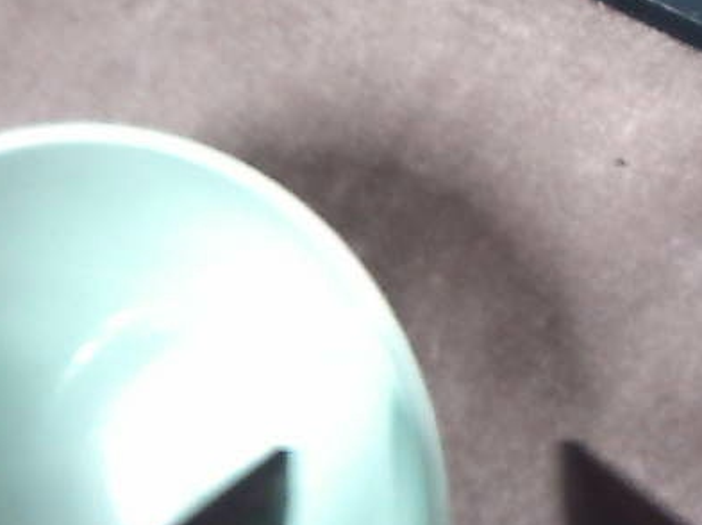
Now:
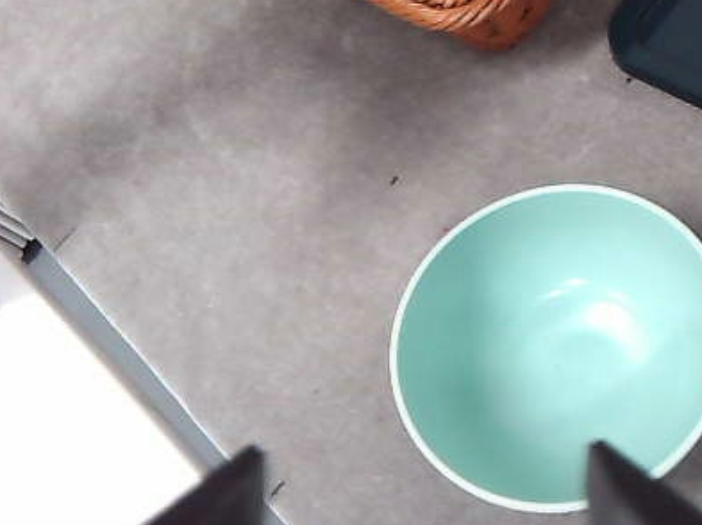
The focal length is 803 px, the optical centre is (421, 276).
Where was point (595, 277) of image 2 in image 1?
[200, 278]
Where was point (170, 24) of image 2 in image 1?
out of view
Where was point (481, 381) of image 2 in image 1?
[0, 522]
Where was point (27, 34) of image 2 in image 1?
out of view
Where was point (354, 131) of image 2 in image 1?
out of view
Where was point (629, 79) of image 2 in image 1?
out of view
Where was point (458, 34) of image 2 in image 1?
out of view
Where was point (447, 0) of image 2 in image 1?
out of view
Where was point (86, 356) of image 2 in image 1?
out of view
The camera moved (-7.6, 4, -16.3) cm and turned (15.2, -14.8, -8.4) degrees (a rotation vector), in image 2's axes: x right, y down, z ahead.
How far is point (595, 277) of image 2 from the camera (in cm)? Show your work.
Match in image 1: (200, 278)
Lens distortion: small
Corrected for the turn = (200, 278) rotated by (-15.2, 14.8, 8.4) degrees = (396, 475)
Disparity in x = 396 - 595 = -199 px
Pixels from centre = 396 - 421 = -25 px
Depth = (focal length × move right - pixels from centre × move ahead) / disparity = (803 × (-7.6) - (-25) × (-16.3)) / (-199) = (-6102.8 - 407.5) / (-199) = -6510.3 / (-199) = 32.7 cm
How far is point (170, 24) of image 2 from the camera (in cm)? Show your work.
Match in image 1: out of view, so can't triangulate
Estimated depth ≈ 52.1 cm
